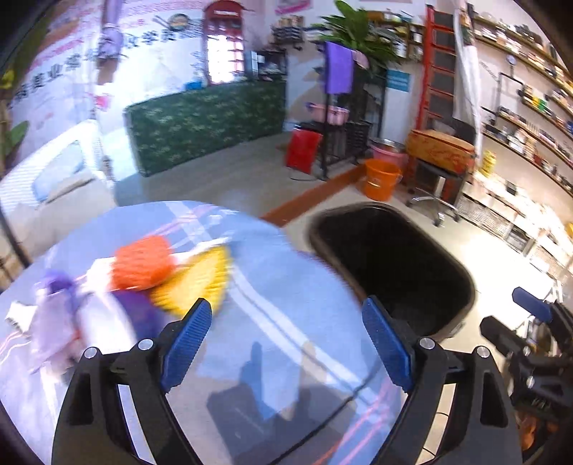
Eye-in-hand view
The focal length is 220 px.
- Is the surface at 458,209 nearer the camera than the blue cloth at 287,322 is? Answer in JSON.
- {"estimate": false}
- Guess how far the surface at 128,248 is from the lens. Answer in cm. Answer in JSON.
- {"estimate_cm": 18.9}
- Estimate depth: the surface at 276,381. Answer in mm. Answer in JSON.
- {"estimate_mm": 146}
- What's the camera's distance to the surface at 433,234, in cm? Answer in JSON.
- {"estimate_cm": 128.6}
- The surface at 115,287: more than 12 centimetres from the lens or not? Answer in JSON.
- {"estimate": true}
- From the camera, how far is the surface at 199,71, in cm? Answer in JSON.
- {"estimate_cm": 182.4}
